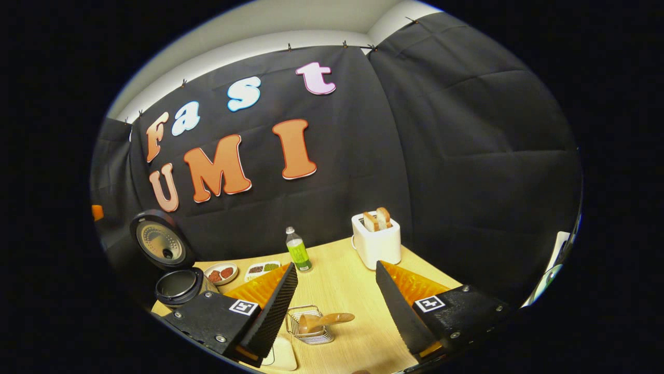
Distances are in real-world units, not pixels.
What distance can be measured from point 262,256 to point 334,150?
732 mm

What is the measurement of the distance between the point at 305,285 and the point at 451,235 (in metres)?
0.710

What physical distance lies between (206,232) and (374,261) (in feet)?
2.919

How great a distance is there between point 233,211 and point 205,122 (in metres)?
0.581

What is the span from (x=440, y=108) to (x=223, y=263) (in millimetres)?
1361

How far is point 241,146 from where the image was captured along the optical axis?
2.311 ft

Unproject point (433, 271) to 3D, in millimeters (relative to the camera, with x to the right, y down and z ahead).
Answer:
(313, 282, 380)

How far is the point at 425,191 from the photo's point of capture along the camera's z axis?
2.551ft

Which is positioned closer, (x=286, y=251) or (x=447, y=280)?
(x=447, y=280)

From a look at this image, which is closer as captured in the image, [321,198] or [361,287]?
[361,287]

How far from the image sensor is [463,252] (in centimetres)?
56.1

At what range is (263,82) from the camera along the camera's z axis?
26.38 inches

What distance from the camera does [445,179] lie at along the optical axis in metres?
0.640

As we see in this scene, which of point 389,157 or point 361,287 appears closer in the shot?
point 361,287

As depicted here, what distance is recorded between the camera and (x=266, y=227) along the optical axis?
0.784 metres

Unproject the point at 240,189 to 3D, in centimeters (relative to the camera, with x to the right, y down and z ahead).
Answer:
(-44.6, -0.2, 73.2)

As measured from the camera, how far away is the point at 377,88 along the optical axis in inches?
31.08

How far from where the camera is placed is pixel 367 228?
54.9 centimetres

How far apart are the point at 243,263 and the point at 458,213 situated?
1.097m

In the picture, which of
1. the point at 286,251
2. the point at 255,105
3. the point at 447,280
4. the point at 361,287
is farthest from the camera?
the point at 286,251

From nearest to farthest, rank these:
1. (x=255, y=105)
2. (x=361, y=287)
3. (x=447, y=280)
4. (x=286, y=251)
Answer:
(x=447, y=280) → (x=361, y=287) → (x=255, y=105) → (x=286, y=251)

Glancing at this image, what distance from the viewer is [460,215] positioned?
0.582 metres

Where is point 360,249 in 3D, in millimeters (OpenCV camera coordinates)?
(106, 247, 570)
